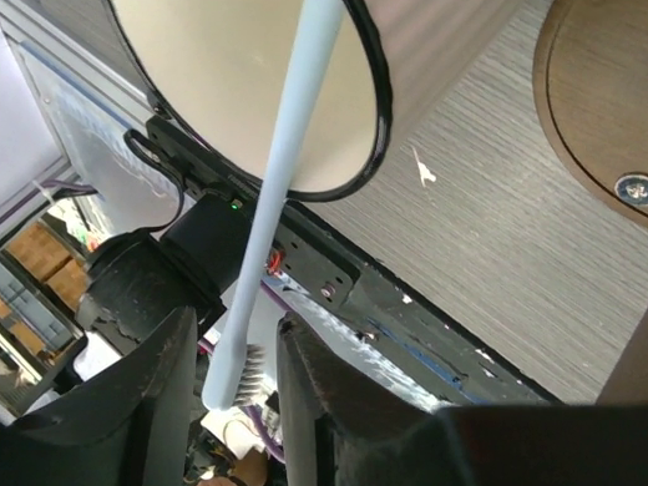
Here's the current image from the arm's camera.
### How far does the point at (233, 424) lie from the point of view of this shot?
99.8 cm.

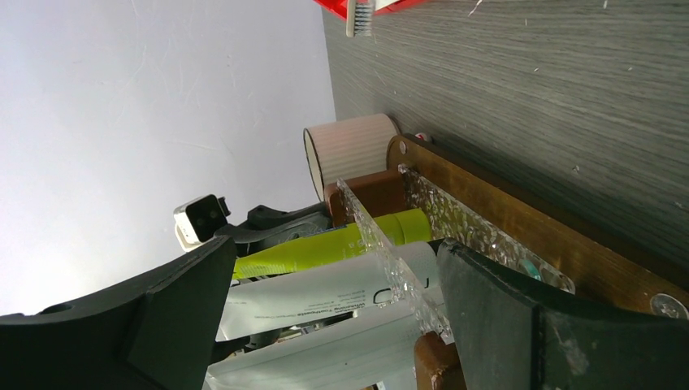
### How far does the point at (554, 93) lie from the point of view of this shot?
17.0 cm.

